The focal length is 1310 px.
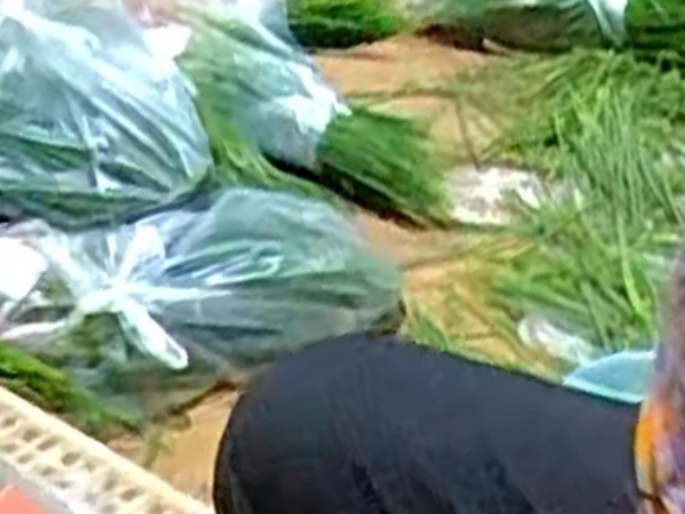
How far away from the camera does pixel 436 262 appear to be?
1.482 metres

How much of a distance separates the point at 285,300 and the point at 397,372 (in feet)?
2.397

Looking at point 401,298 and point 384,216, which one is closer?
point 401,298

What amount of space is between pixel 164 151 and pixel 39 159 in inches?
5.65

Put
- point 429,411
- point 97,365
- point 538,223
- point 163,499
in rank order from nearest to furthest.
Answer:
point 429,411
point 163,499
point 97,365
point 538,223

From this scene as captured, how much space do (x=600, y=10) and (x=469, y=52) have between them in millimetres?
193

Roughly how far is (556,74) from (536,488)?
134.4 cm

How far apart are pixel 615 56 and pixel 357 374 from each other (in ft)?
4.568

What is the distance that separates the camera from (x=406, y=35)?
1.787 meters

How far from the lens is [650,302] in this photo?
4.475 ft

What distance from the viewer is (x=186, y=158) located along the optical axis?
1.428m

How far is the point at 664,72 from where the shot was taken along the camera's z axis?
5.968ft

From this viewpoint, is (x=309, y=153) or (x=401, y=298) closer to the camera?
(x=401, y=298)

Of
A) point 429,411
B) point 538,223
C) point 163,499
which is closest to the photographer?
point 429,411

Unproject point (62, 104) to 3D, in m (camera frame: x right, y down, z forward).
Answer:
(-0.294, -0.161, 1.357)

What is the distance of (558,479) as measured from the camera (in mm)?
571

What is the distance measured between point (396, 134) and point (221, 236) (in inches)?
17.84

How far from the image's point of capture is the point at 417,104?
5.676 feet

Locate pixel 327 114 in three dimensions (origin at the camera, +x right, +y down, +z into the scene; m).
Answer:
(-0.019, -0.175, 1.612)

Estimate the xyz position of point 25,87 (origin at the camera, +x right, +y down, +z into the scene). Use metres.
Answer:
(-0.332, -0.178, 1.352)

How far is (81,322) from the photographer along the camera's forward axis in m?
1.230

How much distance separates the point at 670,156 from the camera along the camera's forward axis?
1654 millimetres
